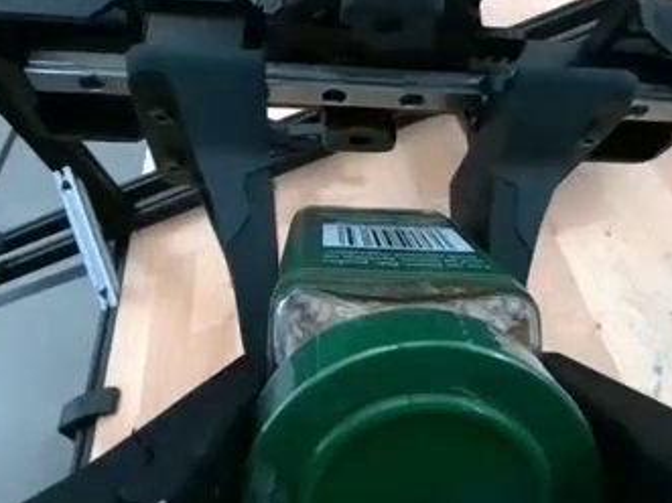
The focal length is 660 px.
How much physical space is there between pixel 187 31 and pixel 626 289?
1.323 ft

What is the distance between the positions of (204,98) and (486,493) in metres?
0.10

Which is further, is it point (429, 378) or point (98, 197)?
point (98, 197)

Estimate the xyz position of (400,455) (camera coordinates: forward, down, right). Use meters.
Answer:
(0.076, 0.024, 0.008)

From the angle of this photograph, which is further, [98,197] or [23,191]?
[23,191]

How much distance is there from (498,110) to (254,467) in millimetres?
110

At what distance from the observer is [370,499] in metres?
0.08

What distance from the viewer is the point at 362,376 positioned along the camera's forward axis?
0.08 metres

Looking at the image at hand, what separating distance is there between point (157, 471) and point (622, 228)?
19.62 inches

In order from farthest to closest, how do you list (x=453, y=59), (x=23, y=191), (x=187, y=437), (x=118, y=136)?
(x=23, y=191)
(x=118, y=136)
(x=453, y=59)
(x=187, y=437)

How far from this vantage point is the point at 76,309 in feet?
7.26

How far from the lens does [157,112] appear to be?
0.517 ft

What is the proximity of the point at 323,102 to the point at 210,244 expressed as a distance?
1.750 feet

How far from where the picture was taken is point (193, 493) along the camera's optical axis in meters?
0.06

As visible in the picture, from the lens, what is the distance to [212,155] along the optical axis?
148 millimetres

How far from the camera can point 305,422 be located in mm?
76

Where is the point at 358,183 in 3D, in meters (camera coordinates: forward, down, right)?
(0.662, -0.068, 0.022)

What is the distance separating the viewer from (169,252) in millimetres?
707

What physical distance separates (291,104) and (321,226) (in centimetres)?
5.0

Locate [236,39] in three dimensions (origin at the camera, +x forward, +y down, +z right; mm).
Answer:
(153, -49, -23)

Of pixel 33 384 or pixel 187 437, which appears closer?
pixel 187 437

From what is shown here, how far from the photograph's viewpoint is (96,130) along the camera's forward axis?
0.19 metres

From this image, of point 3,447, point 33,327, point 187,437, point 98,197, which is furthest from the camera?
point 33,327
